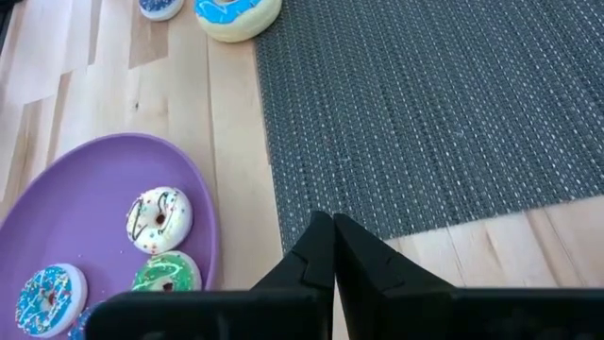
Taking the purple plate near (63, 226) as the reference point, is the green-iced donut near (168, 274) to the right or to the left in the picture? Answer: Right
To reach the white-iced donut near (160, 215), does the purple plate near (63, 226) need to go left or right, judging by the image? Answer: Right
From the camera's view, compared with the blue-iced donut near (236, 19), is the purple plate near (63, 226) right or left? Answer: Left
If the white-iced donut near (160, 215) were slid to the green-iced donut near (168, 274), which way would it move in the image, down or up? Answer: Down
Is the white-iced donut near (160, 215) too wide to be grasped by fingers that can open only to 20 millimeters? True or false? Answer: True
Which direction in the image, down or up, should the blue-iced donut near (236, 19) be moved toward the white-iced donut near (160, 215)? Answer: Down
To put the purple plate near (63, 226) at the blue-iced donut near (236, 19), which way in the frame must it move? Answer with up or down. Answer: Up
